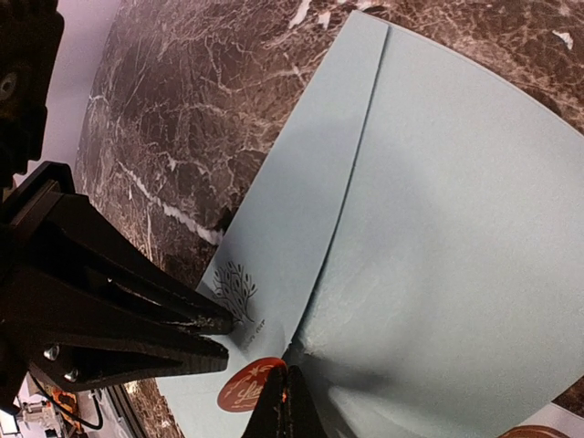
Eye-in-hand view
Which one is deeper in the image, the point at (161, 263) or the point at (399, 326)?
The point at (161, 263) is deeper.
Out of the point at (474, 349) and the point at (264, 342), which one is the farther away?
The point at (264, 342), it's more distant.
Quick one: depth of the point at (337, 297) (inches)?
Estimated at 3.4 in.
